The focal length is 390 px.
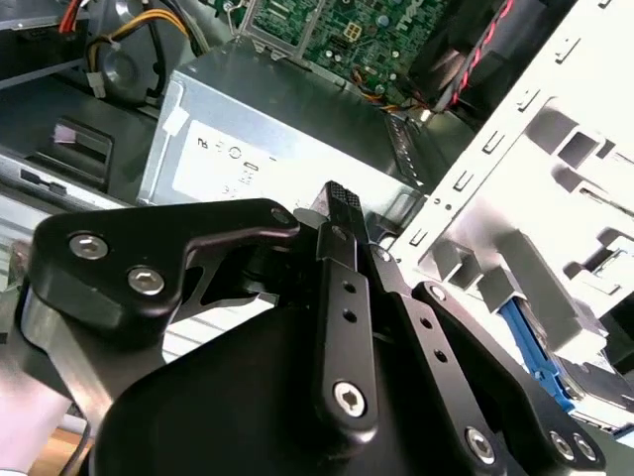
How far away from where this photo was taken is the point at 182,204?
0.097 m

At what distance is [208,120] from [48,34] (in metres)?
0.165

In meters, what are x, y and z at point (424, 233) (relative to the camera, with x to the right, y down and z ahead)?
(0.057, -0.002, 0.206)

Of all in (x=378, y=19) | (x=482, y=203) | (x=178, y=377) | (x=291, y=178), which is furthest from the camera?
(x=482, y=203)

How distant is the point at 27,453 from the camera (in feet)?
1.233

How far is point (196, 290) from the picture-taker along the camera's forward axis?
0.311 feet

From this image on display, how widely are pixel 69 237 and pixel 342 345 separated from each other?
0.055 m

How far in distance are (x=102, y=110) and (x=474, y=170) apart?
0.969 ft

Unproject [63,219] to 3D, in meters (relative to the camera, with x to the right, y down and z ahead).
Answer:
(-0.049, -0.003, 0.075)

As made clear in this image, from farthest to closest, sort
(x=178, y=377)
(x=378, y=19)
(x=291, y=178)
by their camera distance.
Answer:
(x=378, y=19) > (x=291, y=178) > (x=178, y=377)

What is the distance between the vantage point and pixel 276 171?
207 mm

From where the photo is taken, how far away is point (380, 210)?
0.217 m

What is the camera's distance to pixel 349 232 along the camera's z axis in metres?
0.126

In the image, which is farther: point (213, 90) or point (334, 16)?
point (334, 16)

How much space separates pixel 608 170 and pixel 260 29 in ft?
1.065

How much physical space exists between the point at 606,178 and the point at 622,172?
0.041 ft

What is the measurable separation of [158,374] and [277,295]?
5.2cm

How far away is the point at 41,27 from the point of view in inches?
10.02

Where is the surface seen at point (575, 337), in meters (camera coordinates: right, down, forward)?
(0.187, 0.073, 0.279)

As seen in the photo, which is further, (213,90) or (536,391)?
(213,90)

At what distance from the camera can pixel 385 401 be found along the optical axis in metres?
0.076

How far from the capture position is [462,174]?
0.187m

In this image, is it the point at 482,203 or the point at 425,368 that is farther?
the point at 482,203
